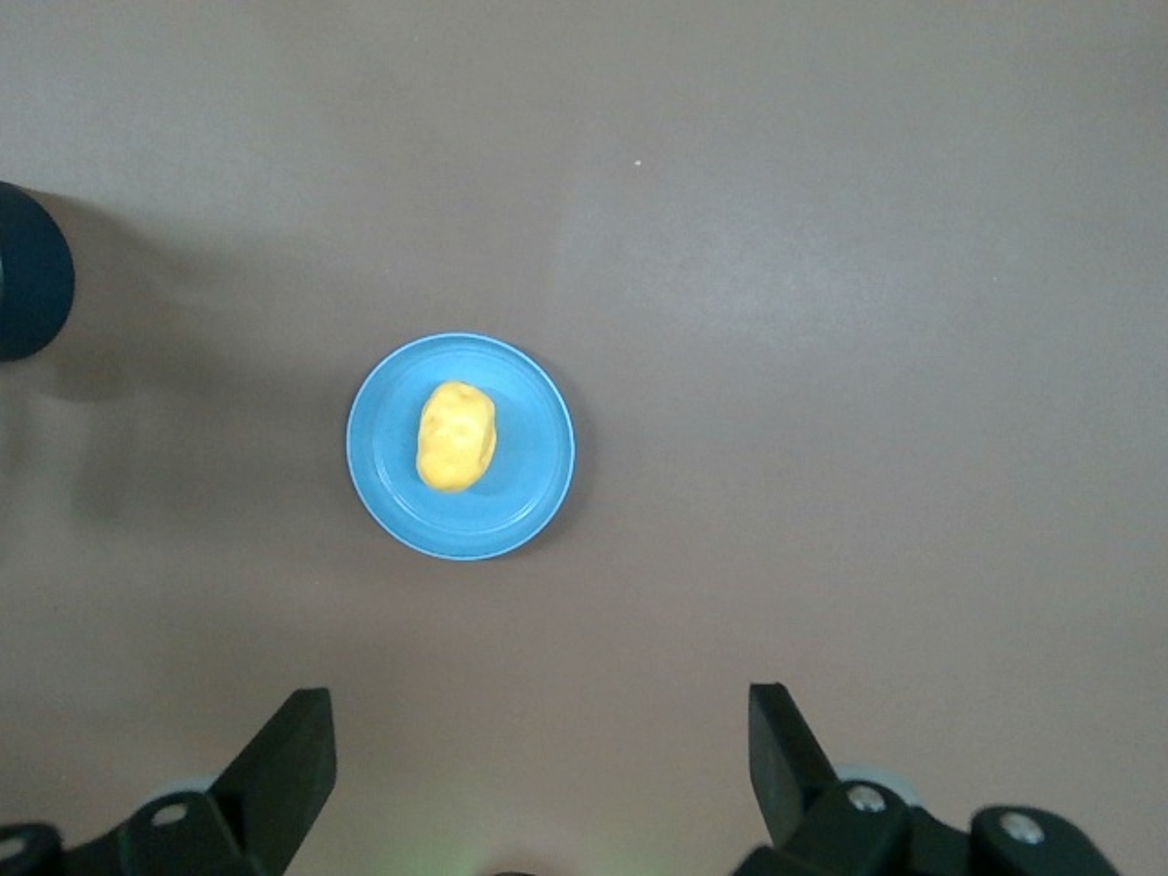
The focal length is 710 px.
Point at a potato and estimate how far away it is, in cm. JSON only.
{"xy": [455, 437], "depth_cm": 57.1}
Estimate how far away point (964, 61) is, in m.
0.563
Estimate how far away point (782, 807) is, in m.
0.124
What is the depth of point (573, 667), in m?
0.660
